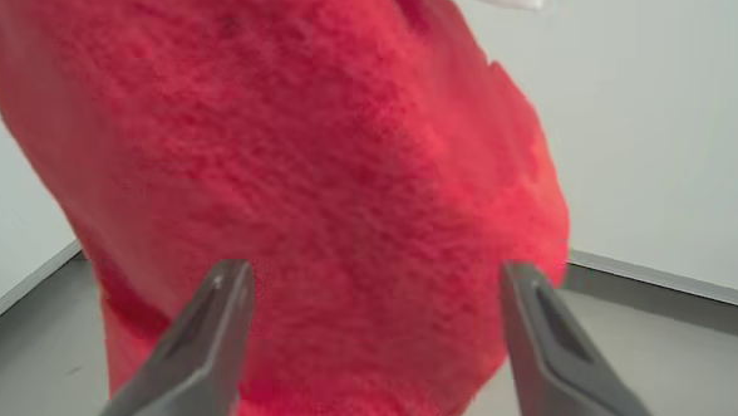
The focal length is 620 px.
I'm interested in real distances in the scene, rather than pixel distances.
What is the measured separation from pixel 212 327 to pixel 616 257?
686mm

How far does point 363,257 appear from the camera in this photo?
0.429 ft

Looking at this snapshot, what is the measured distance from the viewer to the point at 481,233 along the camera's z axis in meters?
0.129

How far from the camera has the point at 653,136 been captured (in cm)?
61.6

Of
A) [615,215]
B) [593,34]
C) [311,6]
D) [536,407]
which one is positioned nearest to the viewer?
[536,407]

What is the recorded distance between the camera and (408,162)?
12.1cm

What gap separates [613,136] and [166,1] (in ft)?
1.963

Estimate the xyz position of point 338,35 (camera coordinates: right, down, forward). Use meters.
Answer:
(-0.005, -0.030, 0.110)

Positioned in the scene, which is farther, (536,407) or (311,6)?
(311,6)

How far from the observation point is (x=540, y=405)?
8.5cm

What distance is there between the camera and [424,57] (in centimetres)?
12.2

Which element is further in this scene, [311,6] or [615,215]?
[615,215]

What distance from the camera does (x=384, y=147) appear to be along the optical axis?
0.391ft

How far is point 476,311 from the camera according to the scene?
5.28 inches

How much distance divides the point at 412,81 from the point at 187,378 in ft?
0.221

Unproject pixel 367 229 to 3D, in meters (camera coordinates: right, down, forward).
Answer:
(0.000, 0.005, 0.127)

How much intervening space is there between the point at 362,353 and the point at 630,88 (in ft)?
1.776

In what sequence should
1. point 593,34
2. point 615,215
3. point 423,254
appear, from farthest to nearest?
point 615,215
point 593,34
point 423,254

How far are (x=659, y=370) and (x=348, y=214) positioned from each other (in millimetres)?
665

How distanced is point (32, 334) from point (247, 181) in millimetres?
730

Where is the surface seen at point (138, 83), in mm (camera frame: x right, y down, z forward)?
(-41, -22, 110)

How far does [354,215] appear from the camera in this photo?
0.126 meters

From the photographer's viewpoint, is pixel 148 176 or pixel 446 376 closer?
pixel 148 176
